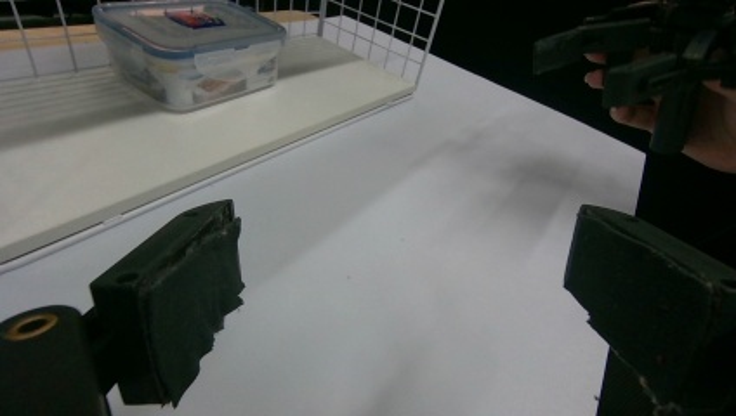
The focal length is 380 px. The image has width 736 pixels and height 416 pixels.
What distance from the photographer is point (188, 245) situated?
0.075 meters

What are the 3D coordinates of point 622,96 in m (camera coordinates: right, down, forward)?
(0.154, -0.068, 0.226)

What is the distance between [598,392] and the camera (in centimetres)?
19.9

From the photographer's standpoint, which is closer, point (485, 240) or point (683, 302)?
point (683, 302)

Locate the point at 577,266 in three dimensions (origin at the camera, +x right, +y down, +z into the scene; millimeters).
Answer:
(50, 14, 90)

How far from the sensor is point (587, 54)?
0.297m

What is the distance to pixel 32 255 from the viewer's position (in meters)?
0.183

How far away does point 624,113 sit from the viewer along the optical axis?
322 mm

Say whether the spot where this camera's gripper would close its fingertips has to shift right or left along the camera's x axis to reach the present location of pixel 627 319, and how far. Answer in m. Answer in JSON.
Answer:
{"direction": "right", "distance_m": 0.042}

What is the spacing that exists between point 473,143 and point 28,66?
384 millimetres

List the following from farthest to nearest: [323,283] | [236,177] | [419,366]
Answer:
[236,177], [323,283], [419,366]

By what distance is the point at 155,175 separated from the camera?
22.8 cm

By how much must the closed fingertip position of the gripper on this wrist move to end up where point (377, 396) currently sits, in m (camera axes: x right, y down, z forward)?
(-0.005, 0.079, 0.060)

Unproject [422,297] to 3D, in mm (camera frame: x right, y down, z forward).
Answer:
(32, 53, 222)

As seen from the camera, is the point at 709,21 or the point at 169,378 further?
the point at 709,21

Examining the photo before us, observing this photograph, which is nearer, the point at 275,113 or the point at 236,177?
the point at 236,177

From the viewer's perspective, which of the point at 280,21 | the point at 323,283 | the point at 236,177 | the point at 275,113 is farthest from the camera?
the point at 280,21

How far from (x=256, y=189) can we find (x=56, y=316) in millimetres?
204

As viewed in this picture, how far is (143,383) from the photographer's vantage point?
65 millimetres

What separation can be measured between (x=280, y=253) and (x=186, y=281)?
0.153 m

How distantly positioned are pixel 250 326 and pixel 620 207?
1.146 ft

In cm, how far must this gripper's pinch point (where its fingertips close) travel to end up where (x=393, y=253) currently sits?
13.2

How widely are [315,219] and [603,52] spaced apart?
256mm

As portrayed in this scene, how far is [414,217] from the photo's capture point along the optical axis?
0.909 ft

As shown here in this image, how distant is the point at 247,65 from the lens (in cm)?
30.2

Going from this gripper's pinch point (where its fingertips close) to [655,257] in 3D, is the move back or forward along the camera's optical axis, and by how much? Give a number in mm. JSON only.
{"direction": "back", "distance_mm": 44}

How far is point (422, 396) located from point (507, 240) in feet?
0.475
